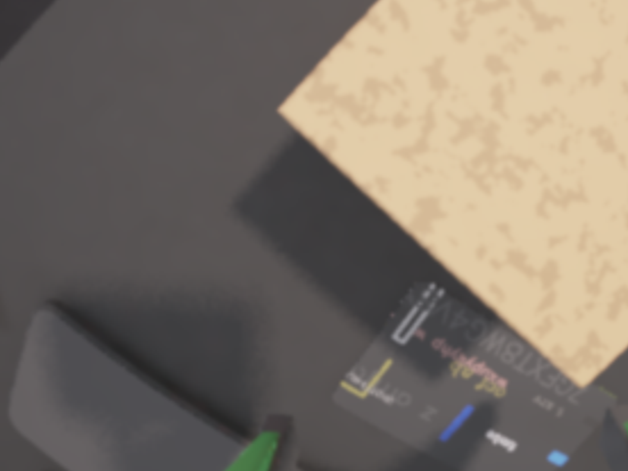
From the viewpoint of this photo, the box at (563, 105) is 8.3 cm away.
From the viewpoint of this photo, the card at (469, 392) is 16.4 cm away.
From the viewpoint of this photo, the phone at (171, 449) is 18.3 cm away.
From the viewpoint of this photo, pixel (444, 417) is 16.8 cm away.
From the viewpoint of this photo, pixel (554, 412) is 16.1 cm away.
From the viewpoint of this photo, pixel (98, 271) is 17.8 cm away.
